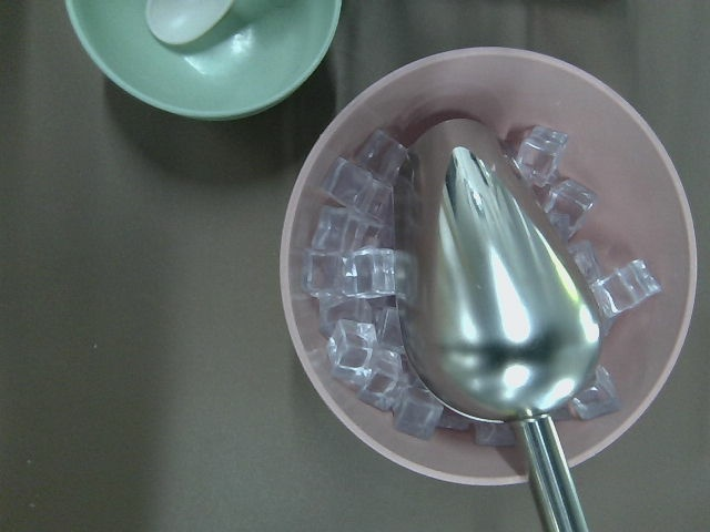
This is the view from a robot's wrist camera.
Measured from the camera, the spot at pixel (231, 307) sits behind the spot at pixel (685, 261) by 5.8 centimetres.
Measured from the camera, the spot at pixel (624, 251) sits behind the spot at pixel (566, 384) by 5.9 centimetres.
Measured from the camera, the spot at pixel (133, 173) sits behind the spot at pixel (675, 177) by 5.5 centimetres.
The distance from the spot at pixel (133, 173) to the spot at pixel (614, 289) is 27.9 centimetres.
The depth of the spot at pixel (614, 289) is 27.2 centimetres.
